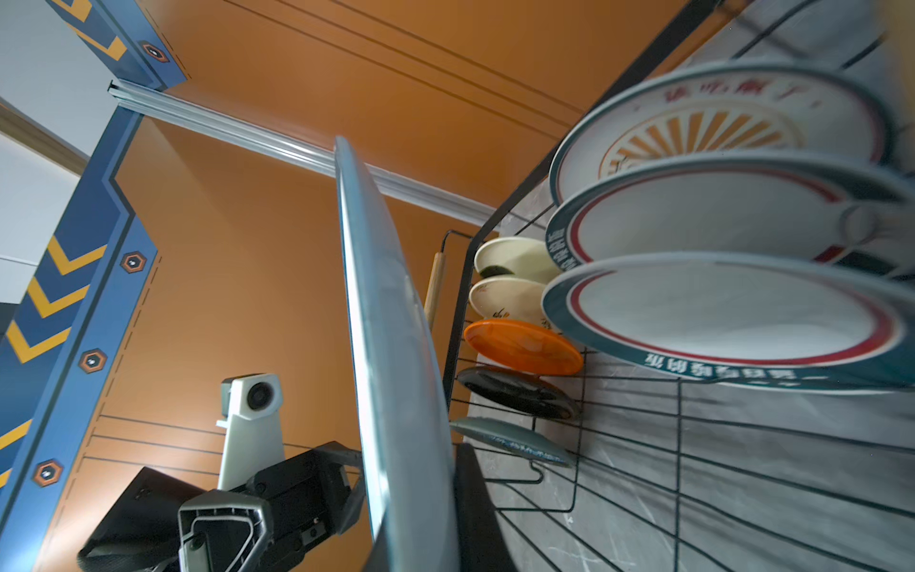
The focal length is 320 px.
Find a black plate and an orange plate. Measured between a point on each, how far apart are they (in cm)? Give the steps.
Black plate: at (541, 396), depth ≈ 36.1 cm
Orange plate: at (513, 342), depth ≈ 39.6 cm
Gap in the image plane ≈ 5.6 cm
Depth gap = 39.6 - 36.1 = 3.5 cm
Total distance = √(gap in the image plane² + depth gap²) = √(5.6² + 3.5²) = 6.6 cm
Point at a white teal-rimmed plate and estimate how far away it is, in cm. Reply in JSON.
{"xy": [662, 299], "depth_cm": 19.6}
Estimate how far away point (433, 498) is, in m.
0.07
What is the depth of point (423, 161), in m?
0.74
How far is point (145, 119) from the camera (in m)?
0.73
